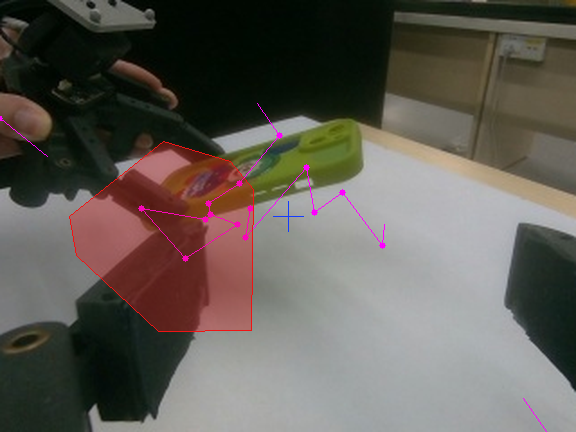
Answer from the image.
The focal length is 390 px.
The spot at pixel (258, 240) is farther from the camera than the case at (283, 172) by 0.123 m.
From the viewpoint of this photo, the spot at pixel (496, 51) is 1.504 m away.
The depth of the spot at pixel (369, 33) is 1.391 m.
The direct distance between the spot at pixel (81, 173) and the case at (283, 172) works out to 0.114 m.
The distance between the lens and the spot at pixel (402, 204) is 0.409 m.
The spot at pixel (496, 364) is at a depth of 0.231 m.
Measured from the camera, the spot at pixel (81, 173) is 0.230 m away.
